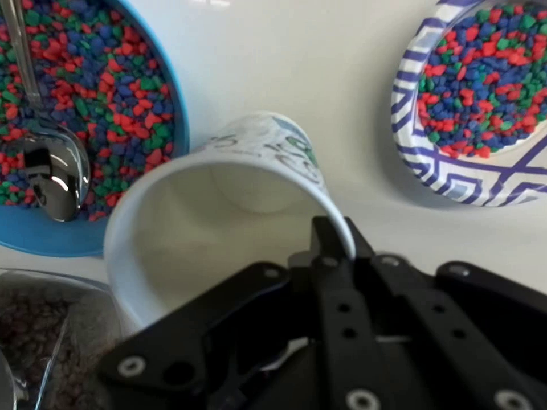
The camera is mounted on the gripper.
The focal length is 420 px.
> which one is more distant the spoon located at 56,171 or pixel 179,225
The spoon located at 56,171
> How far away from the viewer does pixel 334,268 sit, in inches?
5.0 inches
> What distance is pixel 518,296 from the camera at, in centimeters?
11.2 centimeters
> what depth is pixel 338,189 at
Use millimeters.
323 millimeters
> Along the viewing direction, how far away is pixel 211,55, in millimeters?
274 millimeters
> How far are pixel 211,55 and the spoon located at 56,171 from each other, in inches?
4.9 inches
